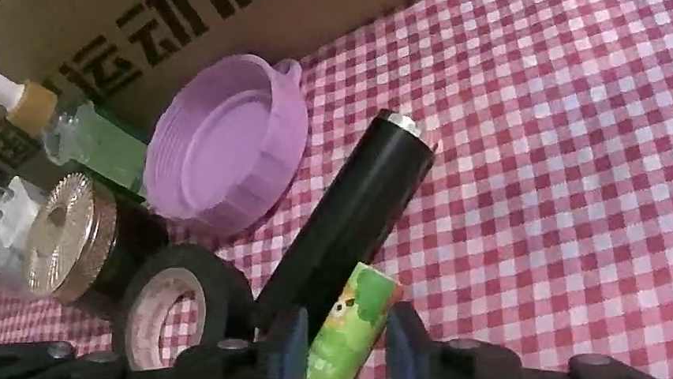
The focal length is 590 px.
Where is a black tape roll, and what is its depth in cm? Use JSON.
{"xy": [178, 302], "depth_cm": 22.0}
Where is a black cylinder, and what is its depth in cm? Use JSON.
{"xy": [348, 219], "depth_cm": 17.2}
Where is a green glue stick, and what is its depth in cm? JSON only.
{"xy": [342, 339], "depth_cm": 15.1}
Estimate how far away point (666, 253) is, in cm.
13.0
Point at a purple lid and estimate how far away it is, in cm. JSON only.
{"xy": [226, 148], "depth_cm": 24.1}
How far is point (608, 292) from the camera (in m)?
0.136
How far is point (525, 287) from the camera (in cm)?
14.9
